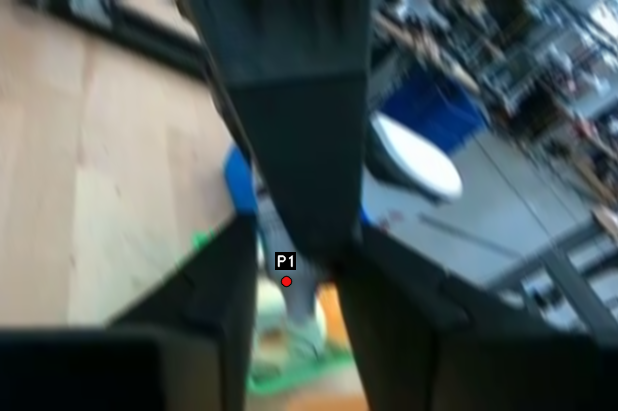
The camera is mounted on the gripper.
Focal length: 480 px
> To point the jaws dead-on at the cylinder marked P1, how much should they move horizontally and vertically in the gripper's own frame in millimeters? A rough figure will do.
Slide 2 mm left and 6 mm down.
